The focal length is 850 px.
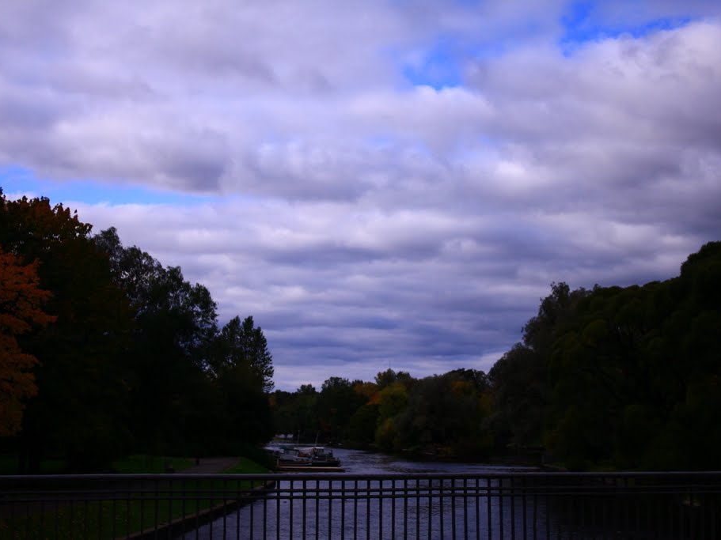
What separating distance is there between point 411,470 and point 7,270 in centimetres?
3363

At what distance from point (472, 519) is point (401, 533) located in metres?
3.54

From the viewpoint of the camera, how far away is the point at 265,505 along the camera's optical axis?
9.60 metres

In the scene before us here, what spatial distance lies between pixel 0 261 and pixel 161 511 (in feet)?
28.4

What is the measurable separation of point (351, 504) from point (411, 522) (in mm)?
2867

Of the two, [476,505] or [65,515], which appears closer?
[476,505]

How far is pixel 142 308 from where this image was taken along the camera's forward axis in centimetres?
5804

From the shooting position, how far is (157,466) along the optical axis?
4830 centimetres

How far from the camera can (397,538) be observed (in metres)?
14.3

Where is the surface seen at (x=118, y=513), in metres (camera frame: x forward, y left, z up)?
(19.06, 5.45, -5.48)

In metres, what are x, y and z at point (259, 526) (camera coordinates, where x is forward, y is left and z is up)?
(21.41, 2.55, -6.49)

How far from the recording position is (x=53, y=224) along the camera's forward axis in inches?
1405

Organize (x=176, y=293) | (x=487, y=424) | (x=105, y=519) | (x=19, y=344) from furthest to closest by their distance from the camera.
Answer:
1. (x=176, y=293)
2. (x=487, y=424)
3. (x=19, y=344)
4. (x=105, y=519)

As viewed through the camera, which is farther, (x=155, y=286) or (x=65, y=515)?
(x=155, y=286)

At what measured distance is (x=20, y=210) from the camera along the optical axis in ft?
109

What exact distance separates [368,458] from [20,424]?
54.7 meters

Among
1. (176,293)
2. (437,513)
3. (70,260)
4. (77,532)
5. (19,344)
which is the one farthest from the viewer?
(176,293)

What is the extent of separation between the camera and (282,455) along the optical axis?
7810cm

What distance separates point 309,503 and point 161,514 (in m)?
4.84

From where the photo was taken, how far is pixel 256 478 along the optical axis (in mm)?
9213

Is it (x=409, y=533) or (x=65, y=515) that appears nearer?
(x=409, y=533)

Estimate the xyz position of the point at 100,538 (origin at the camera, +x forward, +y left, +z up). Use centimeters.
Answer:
(909, 279, -288)

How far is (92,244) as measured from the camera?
3835 centimetres
